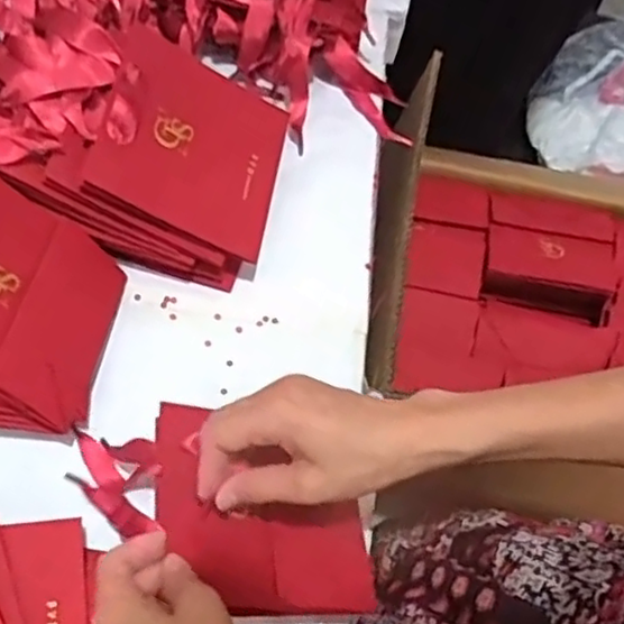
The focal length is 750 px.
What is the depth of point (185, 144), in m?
0.544
